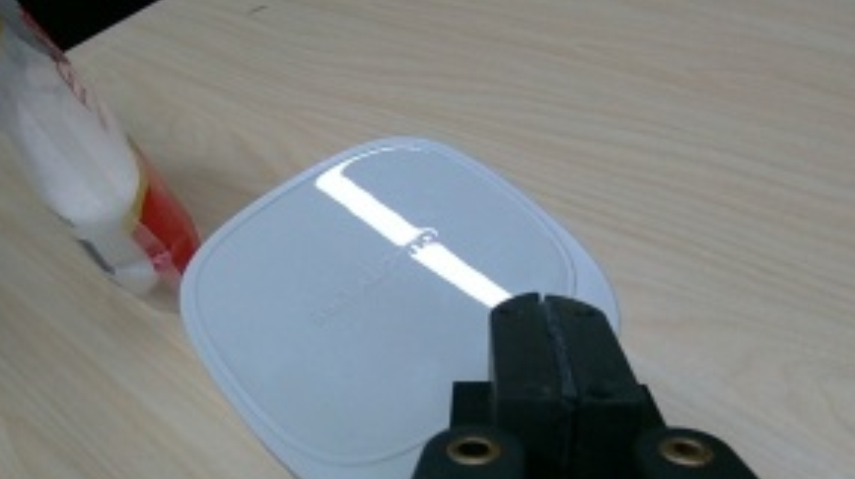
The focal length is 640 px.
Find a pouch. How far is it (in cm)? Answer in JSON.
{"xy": [51, 116], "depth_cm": 23.0}
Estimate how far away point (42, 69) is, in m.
0.223
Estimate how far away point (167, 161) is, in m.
0.384
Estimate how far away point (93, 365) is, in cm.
28.9
